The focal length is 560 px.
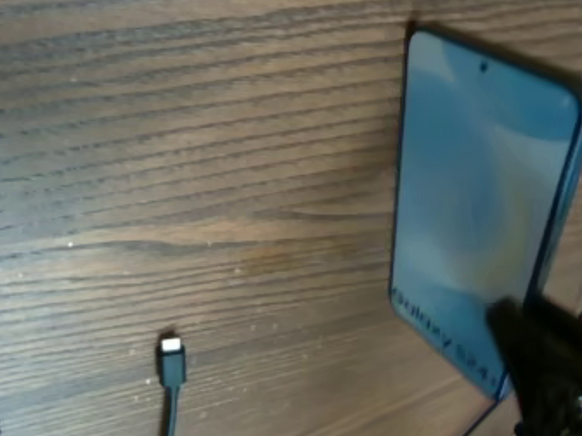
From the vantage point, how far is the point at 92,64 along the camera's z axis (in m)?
0.161

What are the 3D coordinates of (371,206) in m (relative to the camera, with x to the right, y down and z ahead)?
(0.036, -0.005, 0.261)

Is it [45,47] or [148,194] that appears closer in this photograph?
[45,47]

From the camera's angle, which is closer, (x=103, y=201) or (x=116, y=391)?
(x=103, y=201)

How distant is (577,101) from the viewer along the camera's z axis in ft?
0.571

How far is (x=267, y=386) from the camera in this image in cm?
29.7

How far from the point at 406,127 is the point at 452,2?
5.1 centimetres

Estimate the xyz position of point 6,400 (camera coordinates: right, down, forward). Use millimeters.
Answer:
(-112, 72, 211)

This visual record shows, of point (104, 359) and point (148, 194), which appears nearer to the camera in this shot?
point (148, 194)

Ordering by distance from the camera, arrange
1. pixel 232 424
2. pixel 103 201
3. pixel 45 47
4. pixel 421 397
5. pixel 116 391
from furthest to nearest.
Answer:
pixel 421 397 → pixel 232 424 → pixel 116 391 → pixel 103 201 → pixel 45 47

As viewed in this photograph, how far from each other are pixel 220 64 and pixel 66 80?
49mm

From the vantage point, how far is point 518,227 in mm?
212

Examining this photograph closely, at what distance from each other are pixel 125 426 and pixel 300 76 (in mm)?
177

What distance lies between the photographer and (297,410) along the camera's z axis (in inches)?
12.84

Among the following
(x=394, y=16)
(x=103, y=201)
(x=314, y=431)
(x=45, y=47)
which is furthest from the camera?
(x=314, y=431)

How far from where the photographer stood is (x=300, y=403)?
1.062ft

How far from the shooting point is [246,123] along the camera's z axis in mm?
201

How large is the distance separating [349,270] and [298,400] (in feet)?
0.303

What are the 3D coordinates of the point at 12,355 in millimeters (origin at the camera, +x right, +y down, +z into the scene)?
(-104, 51, 201)

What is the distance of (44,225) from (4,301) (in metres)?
0.033

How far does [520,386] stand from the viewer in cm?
22.4

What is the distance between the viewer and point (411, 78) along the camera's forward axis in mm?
227

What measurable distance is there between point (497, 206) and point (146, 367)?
0.159m
